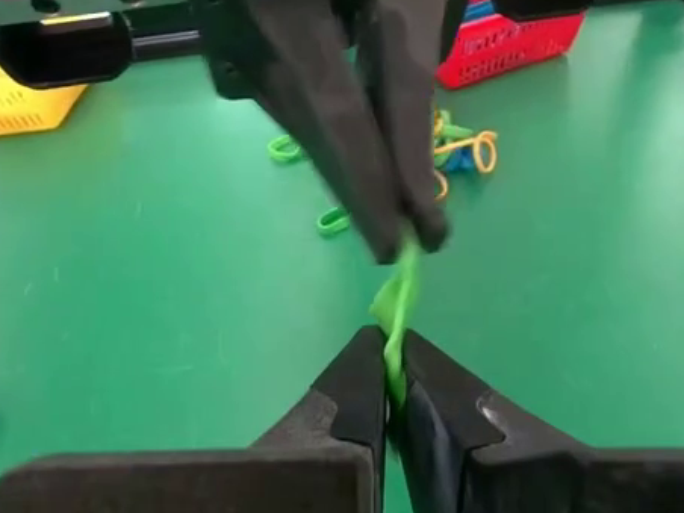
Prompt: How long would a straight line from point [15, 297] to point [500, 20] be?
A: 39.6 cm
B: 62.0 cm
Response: A

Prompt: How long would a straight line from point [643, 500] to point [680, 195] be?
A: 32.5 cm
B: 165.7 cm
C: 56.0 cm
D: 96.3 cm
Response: A

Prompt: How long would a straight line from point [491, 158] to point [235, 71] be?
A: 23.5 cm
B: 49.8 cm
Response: A

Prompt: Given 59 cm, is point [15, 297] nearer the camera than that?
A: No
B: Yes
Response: B

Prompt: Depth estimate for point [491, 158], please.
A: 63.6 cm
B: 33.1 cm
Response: B

